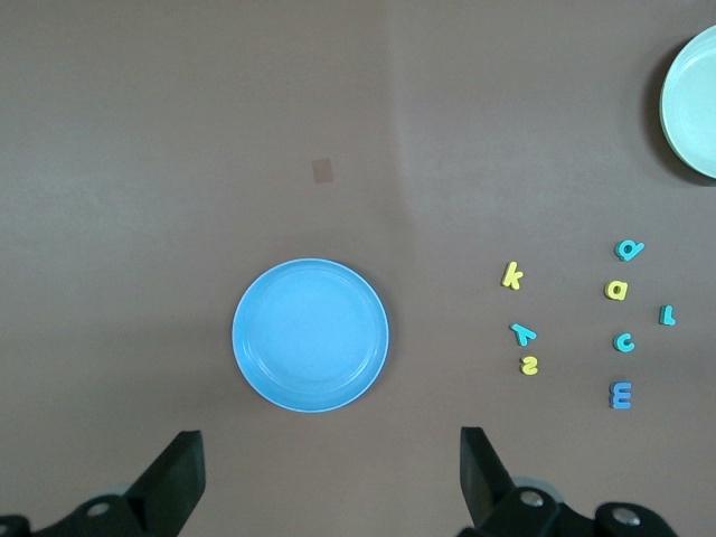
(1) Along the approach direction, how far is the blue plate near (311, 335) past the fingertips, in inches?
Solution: 15.7 in
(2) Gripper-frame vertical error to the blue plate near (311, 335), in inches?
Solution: 2.1 in down
